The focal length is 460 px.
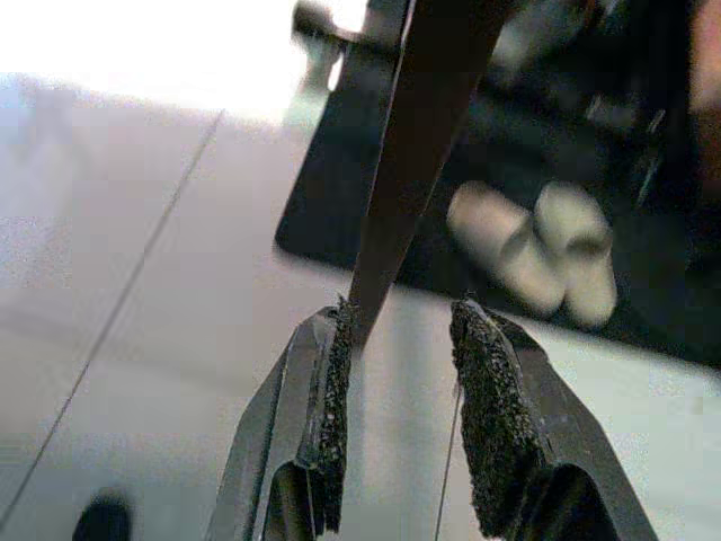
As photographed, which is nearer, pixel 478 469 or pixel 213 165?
pixel 478 469

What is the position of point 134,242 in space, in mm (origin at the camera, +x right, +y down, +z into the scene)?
(-403, -41, 816)

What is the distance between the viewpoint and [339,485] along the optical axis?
7.3 centimetres

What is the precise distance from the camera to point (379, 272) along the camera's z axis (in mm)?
349

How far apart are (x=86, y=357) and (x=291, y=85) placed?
669 mm

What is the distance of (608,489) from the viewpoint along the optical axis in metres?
0.064

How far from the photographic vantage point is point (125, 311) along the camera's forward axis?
76.4cm

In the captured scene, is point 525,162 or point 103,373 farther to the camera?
point 525,162

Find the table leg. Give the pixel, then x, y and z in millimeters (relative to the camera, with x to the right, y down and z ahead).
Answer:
[423,136], at (32, -66, 235)

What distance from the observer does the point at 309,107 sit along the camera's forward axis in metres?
0.976

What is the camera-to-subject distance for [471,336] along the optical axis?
0.094 m

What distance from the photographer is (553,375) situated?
0.270 feet

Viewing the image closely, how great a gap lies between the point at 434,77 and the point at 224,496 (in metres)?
0.191

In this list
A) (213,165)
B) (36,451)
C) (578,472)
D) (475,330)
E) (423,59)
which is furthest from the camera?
(213,165)

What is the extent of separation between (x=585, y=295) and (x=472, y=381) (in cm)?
88.0

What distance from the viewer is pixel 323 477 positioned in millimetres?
69

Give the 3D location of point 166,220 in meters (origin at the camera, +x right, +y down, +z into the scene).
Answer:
(-0.356, -0.083, 0.838)

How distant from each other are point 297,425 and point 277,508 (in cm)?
1.2
